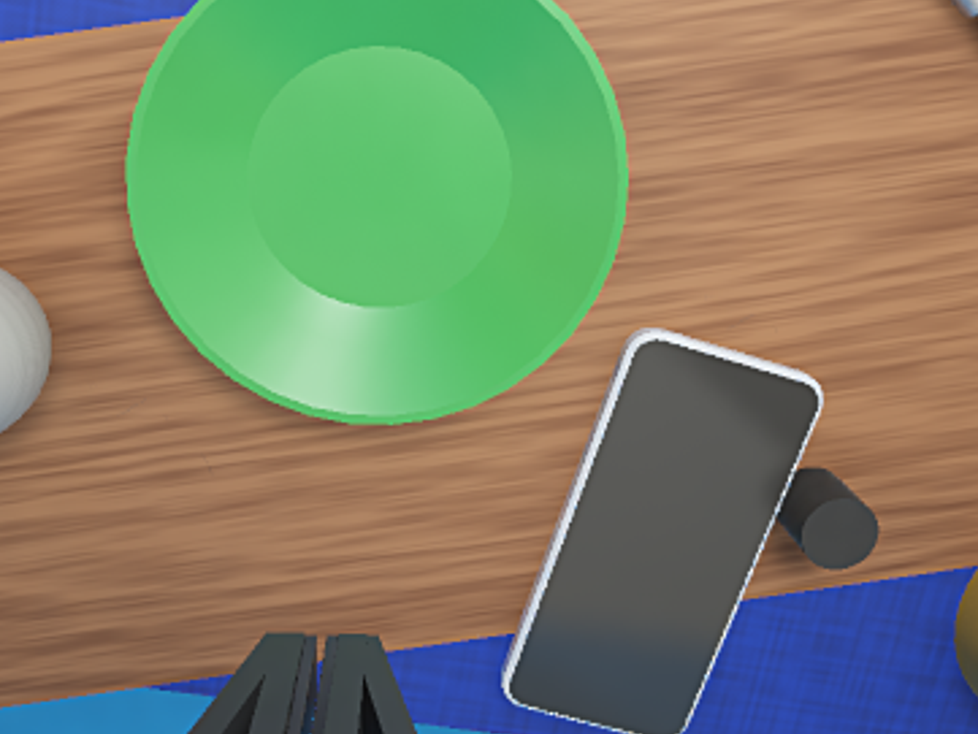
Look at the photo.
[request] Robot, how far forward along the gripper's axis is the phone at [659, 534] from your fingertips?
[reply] 194 mm
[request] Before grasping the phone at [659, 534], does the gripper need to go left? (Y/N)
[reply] N
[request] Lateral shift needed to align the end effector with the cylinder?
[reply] right 146 mm
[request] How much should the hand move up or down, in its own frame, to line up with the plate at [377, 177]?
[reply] up 35 mm
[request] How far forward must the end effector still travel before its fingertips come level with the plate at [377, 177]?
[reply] 193 mm
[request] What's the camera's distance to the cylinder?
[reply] 307 mm
